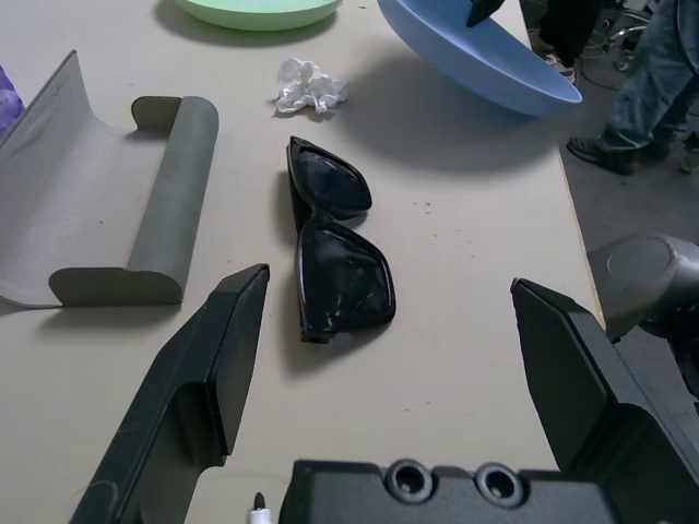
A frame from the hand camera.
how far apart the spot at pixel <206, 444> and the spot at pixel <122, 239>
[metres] 0.183 m
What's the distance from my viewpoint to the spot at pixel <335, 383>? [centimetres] 19.2 cm
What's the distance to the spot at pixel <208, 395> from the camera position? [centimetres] 7.9 cm
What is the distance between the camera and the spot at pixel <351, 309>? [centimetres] 20.3 cm
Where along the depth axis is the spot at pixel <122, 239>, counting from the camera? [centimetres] 23.4 cm
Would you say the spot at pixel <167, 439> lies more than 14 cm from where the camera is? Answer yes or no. no
